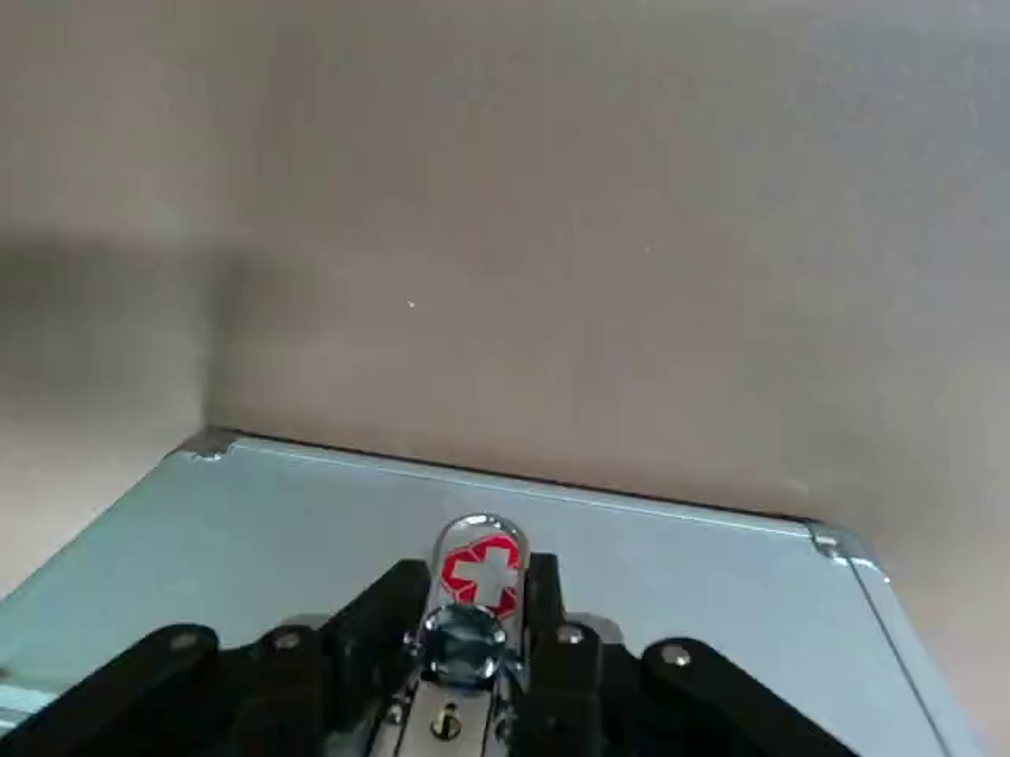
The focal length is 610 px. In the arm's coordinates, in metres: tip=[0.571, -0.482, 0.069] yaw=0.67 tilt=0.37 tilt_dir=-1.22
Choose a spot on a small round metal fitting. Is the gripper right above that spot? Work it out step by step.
Small round metal fitting: pixel (464, 644)
Where the gripper would land: (475, 585)
Error right in the image: about 0.003 m
Error up in the image: about 0.009 m (measured in the arm's xy plane; from this camera angle, the point appears below the landing spot)
Image right, in the arm's axes = (cos(yaw), sin(yaw)) = (cos(0.67), sin(0.67)) = (0.784, 0.621)
Image up, in the arm's axes = (-sin(yaw), cos(yaw)) = (-0.621, 0.784)
Move = error right * image right + error up * image up = 0.003 * (0.784, 0.621) + 0.009 * (-0.621, 0.784) = (-0.003, 0.009) m
Goal = tip + move = (0.571, -0.482) + (-0.003, 0.009) = (0.568, -0.473) m
Distance to move = sqrt((-0.003)^2 + 0.009^2) = 0.009 m
Lined up (within 0.02 m)? 0.009 < 0.02, so yes
